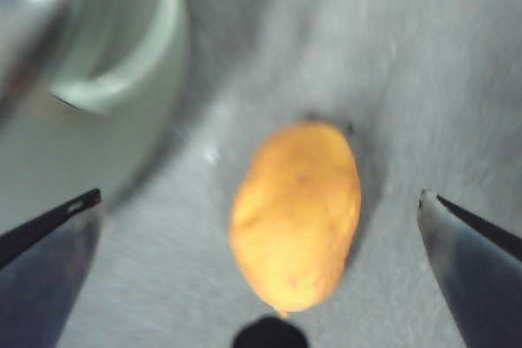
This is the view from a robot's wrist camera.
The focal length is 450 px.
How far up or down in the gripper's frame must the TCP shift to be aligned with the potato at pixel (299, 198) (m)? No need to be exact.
Move 0.05m down.
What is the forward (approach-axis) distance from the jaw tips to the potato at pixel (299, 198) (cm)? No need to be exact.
8cm or so.
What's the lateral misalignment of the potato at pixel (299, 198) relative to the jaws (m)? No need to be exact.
0.02m right, roughly.
